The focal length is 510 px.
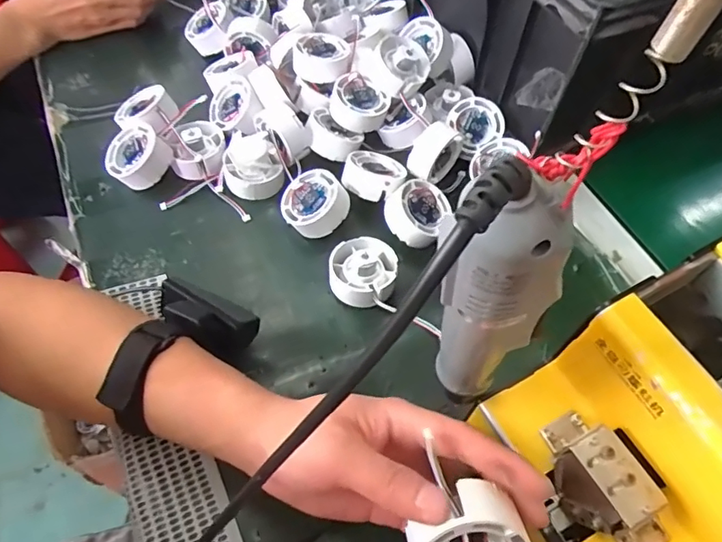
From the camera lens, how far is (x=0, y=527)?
97.2 cm

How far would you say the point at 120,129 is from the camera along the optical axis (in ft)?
1.541

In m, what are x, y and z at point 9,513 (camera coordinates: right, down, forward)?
(-0.676, 0.467, 0.989)

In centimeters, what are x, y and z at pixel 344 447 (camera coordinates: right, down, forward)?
(-0.7, 8.2, 24.0)

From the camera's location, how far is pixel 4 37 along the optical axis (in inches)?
21.74

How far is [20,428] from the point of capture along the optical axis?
1.091 m

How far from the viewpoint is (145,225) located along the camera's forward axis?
0.450 meters

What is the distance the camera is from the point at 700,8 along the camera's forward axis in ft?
0.334

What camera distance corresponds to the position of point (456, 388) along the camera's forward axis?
285mm

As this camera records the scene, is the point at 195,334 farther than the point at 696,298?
Yes

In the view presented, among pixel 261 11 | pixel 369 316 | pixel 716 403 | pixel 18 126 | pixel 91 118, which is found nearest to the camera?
pixel 716 403

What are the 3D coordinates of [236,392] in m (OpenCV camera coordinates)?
(-0.071, 0.069, 0.291)

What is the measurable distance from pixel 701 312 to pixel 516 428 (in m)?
0.130

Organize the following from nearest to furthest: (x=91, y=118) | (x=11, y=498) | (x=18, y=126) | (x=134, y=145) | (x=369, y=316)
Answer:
(x=369, y=316)
(x=134, y=145)
(x=91, y=118)
(x=18, y=126)
(x=11, y=498)

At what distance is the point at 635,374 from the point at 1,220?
36.27 inches

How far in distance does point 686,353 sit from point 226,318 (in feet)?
0.882

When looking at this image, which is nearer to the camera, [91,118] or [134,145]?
[134,145]

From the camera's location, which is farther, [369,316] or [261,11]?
[261,11]

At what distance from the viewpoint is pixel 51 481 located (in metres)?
1.031

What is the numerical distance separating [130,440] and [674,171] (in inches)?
27.80

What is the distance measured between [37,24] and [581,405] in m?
0.656

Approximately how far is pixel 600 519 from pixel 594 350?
3.28 inches

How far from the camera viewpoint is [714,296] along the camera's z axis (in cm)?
28.5
